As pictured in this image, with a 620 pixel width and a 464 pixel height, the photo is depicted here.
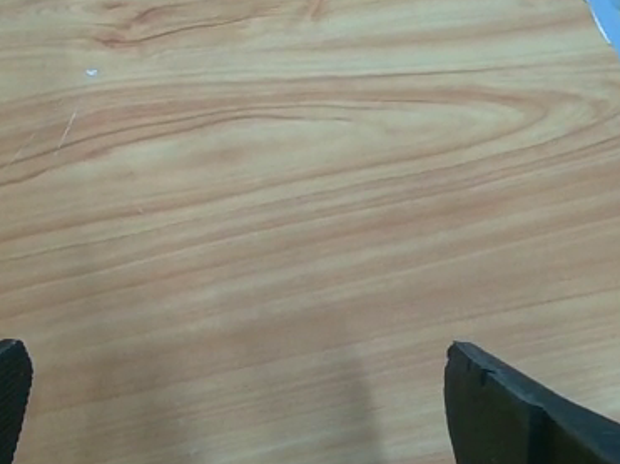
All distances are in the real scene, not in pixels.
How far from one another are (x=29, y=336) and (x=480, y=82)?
0.563 ft

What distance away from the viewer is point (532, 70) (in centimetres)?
26.4

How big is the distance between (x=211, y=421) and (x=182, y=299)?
35 millimetres

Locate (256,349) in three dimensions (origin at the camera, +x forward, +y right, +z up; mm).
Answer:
(198, -15, -33)

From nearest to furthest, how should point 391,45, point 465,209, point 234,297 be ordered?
point 234,297
point 465,209
point 391,45

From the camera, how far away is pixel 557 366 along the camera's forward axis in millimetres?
214

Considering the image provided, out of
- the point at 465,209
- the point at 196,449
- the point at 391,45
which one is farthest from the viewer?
the point at 391,45

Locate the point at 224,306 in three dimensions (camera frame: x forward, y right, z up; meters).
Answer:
(0.202, -0.024, -0.021)

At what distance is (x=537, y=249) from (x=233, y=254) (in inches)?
3.79

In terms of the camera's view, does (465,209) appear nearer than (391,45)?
Yes

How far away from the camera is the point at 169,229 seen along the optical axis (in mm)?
209

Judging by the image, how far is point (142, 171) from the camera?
8.52 inches

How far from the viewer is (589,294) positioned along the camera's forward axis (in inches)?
8.93

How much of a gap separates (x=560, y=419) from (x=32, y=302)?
0.143 m

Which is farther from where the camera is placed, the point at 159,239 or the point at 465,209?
the point at 465,209

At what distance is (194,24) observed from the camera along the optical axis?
0.805ft

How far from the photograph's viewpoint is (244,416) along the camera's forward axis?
0.620 feet

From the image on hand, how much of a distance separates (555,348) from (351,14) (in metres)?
0.133

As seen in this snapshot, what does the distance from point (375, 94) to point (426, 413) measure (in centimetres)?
10.8

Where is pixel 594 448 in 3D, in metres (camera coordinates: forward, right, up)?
(0.091, 0.036, -0.027)

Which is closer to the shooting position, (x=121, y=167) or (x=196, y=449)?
(x=196, y=449)

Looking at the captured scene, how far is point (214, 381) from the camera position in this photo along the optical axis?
192 mm

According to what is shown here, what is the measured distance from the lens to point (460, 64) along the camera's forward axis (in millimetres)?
260
